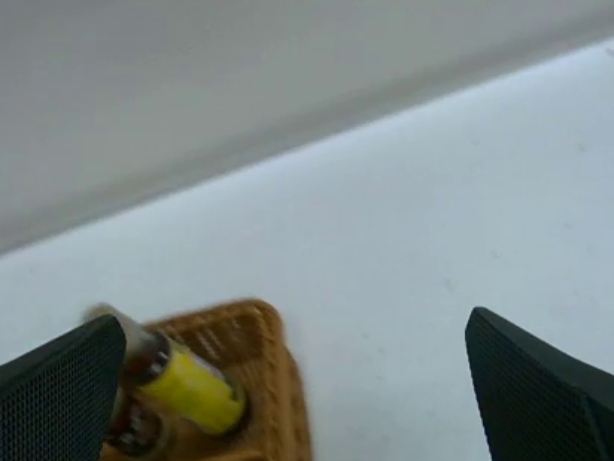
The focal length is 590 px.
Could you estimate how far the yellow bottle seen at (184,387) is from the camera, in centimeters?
Roughly 37.6cm.
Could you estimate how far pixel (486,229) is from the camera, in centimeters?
Roughly 48.8cm.
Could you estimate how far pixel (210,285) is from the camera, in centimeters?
Roughly 56.3cm.
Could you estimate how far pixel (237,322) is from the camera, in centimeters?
Roughly 44.7cm.
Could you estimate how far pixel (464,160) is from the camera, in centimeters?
Roughly 55.2cm.
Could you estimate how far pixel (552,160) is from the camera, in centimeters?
Roughly 51.2cm.
